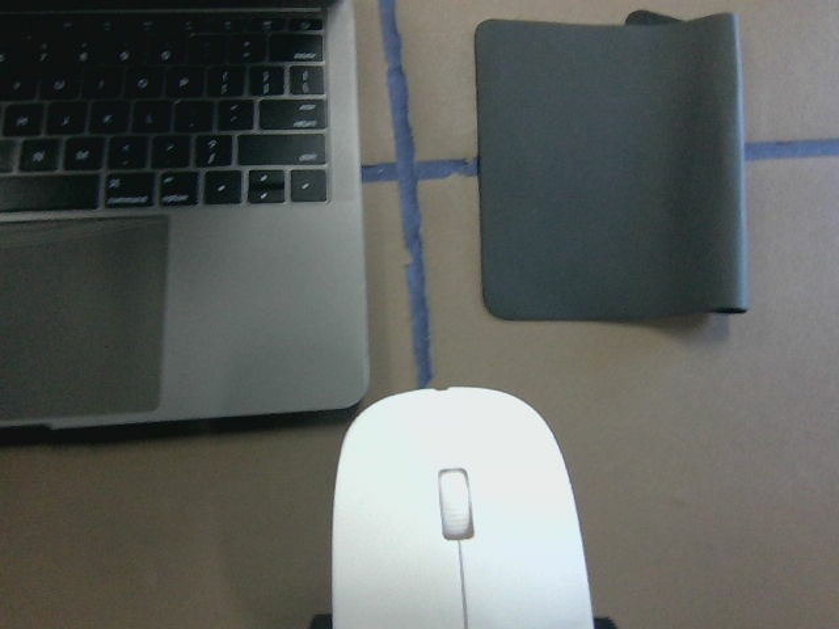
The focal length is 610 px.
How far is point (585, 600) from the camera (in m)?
0.14
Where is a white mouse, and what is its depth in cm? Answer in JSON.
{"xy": [505, 537], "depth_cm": 14.2}
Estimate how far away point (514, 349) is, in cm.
27.8
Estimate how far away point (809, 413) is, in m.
0.28
